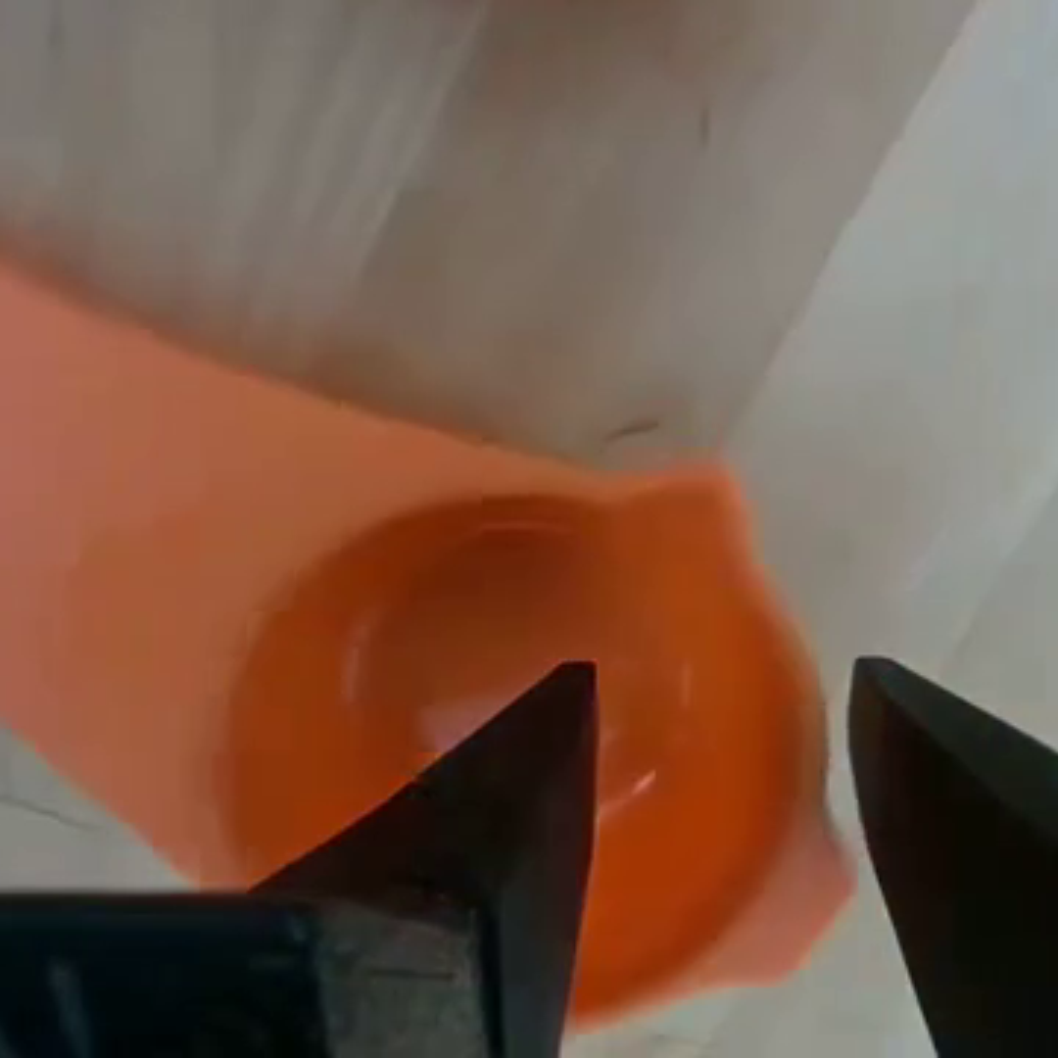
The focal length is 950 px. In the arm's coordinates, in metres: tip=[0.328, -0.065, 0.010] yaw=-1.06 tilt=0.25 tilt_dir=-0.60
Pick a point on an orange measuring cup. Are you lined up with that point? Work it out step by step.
Orange measuring cup: at (424, 653)
Where the gripper would land: (688, 654)
Error right in the image ≈ -0.032 m
Error up in the image ≈ 0.002 m
Image right, in the arm's axes = (cos(yaw), sin(yaw)) = (cos(-1.06), sin(-1.06)) = (0.489, -0.872)
Image up, in the arm's axes = (-sin(yaw), cos(yaw)) = (0.872, 0.489)
Move = error right · image right + error up · image up = -0.032 · (0.489, -0.872) + 0.002 · (0.872, 0.489) = (-0.014, 0.029) m
Goal = tip + move = (0.328, -0.065) + (-0.014, 0.029) = (0.314, -0.036) m
Distance to move = √((-0.014)² + 0.029²) = 0.032 m
Lined up (within 0.02 m)? 0.032 ≥ 0.02, so no
